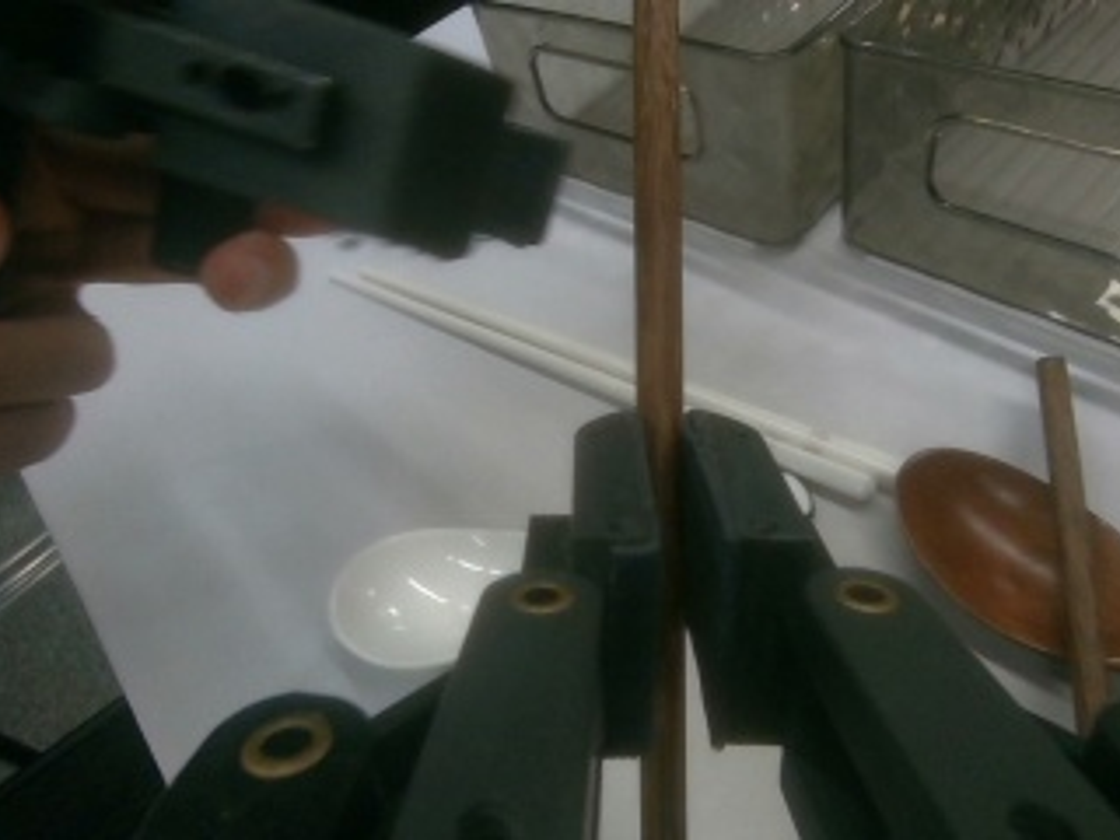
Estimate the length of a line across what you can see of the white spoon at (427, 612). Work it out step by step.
Actual size: about 3.9 cm
Edges: (427, 530), (427, 666)
Size in the image = 666 - 530 = 136 px
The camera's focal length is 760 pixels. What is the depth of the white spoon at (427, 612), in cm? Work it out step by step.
Depth = focal length * actual size / size in the image = 760 * 3.9 / 136 = 21.8 cm
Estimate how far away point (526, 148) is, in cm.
15.2
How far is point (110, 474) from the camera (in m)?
0.289
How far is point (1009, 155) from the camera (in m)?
0.207
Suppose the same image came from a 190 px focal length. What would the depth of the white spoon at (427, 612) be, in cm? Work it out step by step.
Depth = focal length * actual size / size in the image = 190 * 3.9 / 136 = 5.4 cm
